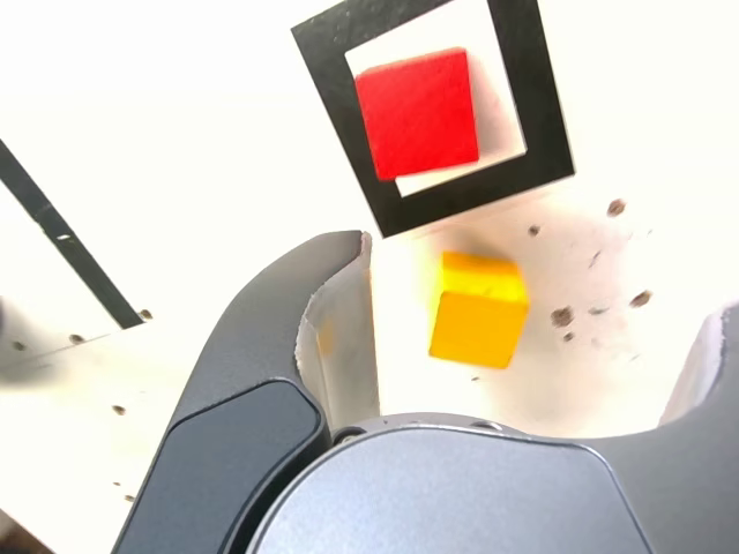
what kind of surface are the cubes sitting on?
They're on a white surface with dark marks or small holes scattered over it.
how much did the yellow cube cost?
Can't tell the yellow cube's price from a photo.
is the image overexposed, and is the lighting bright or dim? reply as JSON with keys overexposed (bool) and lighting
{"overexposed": true, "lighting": "bright"}
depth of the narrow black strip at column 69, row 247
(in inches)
10.6
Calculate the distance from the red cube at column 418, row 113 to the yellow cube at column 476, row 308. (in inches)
3.5
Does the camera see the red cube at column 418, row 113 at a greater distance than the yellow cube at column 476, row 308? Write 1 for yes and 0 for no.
0
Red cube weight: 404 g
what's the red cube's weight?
404 g
